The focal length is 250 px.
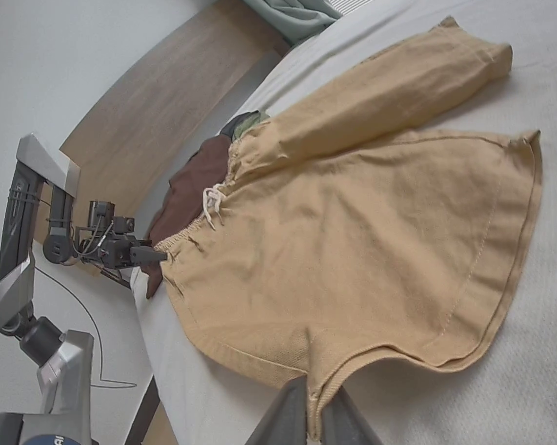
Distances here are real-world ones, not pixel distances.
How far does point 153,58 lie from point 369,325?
1295 millimetres

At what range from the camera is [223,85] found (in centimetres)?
113.2

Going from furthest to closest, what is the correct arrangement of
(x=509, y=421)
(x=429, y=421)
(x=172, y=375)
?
(x=172, y=375), (x=429, y=421), (x=509, y=421)

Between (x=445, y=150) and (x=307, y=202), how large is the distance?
138mm

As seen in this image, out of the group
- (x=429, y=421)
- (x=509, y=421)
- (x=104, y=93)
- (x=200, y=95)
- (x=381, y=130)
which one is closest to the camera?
(x=509, y=421)

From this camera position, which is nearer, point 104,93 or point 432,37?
point 432,37

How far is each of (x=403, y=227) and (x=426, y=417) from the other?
0.11m

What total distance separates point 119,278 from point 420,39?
113.3 cm

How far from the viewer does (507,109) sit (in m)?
0.14

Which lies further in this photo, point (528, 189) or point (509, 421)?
point (528, 189)

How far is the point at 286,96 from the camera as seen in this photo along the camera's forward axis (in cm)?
62.7

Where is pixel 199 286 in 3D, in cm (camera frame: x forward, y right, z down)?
(30.8, -10.0, 7.8)

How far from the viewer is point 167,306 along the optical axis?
0.42 meters

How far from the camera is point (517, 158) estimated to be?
11.7 centimetres

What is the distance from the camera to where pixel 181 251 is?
0.43 metres

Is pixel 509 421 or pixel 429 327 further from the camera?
pixel 429 327

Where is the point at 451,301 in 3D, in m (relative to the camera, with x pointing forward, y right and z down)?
(0.105, 0.086, 0.039)

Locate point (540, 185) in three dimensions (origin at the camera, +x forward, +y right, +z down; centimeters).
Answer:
(9.8, 14.6, -2.5)

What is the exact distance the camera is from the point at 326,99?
0.34m

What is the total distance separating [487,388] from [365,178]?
18.2cm

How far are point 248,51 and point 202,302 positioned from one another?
4.356ft

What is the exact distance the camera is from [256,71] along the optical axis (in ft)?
3.98

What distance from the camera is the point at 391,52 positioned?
0.999 ft
